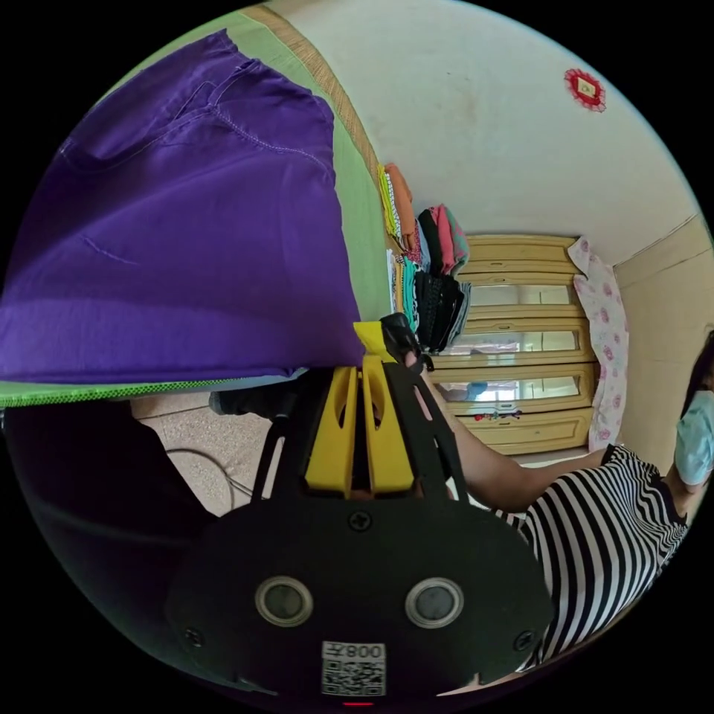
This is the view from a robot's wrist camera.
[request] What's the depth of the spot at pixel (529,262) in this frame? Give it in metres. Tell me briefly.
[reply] Close to 1.17 metres.
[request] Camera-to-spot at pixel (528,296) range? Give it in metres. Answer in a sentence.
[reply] The depth is 1.23 metres.
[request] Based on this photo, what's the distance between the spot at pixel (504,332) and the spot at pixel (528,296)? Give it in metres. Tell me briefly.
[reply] Somewhere around 0.35 metres.
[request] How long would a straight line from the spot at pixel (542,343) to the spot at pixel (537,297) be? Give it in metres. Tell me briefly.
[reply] Roughly 0.35 metres in a straight line.
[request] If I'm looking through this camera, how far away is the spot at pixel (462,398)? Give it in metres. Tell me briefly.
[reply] Close to 1.53 metres.
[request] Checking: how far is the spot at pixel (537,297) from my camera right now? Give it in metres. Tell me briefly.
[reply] About 1.20 metres from the camera.
